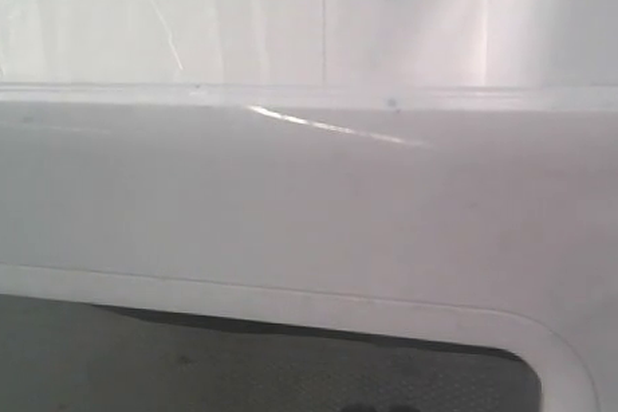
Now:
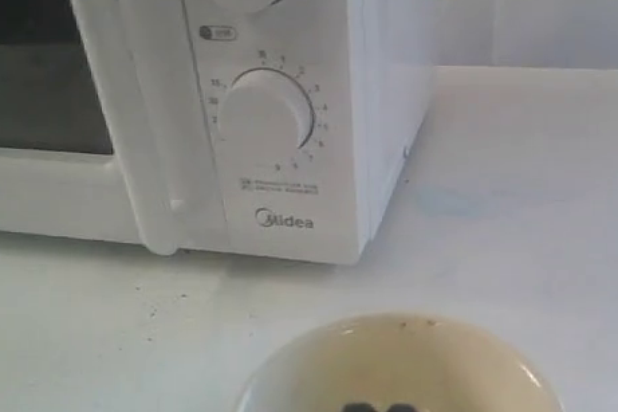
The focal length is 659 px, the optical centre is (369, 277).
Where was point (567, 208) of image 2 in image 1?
out of view
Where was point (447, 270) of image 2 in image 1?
out of view
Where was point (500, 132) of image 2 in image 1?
out of view
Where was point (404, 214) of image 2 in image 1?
out of view
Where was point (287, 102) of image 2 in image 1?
out of view
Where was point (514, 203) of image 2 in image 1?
out of view
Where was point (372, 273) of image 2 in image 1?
out of view
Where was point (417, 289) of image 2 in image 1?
out of view
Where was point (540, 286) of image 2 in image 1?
out of view
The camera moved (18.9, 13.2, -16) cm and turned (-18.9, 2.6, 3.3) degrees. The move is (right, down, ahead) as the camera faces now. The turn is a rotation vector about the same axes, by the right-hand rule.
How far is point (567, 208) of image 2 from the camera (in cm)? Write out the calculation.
In image 1: out of view, so can't triangulate
Depth ≈ 43.0 cm
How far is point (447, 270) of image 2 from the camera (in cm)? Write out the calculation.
In image 1: out of view, so can't triangulate
Depth ≈ 38.0 cm
